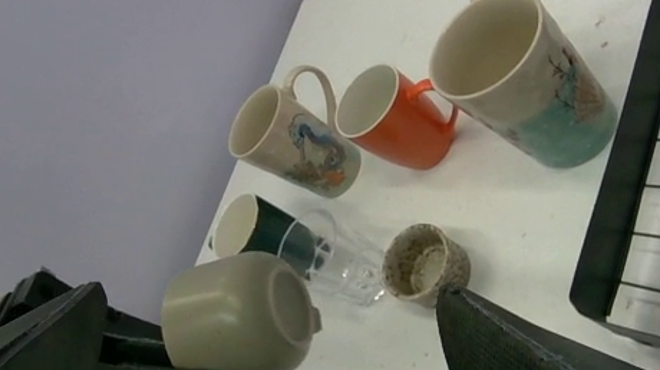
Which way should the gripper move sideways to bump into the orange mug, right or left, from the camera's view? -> right
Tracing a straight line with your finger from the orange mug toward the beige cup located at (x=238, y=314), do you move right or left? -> left
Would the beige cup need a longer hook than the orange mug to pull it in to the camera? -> no
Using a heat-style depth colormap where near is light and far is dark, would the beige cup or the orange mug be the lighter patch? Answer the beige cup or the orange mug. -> the beige cup
